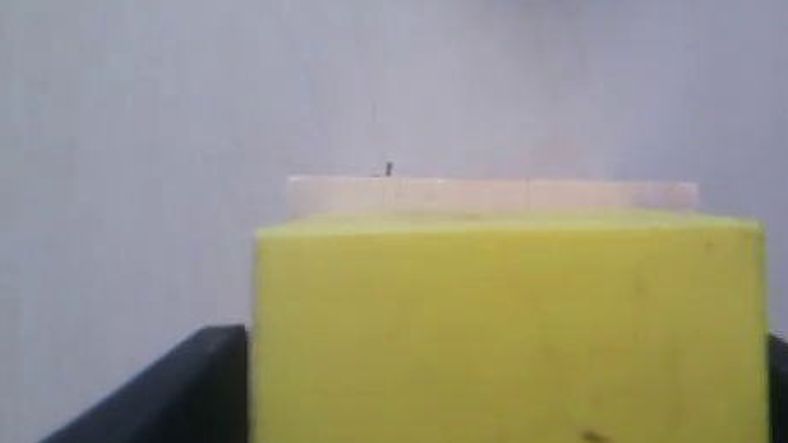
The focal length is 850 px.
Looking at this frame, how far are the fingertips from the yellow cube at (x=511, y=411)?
20 millimetres
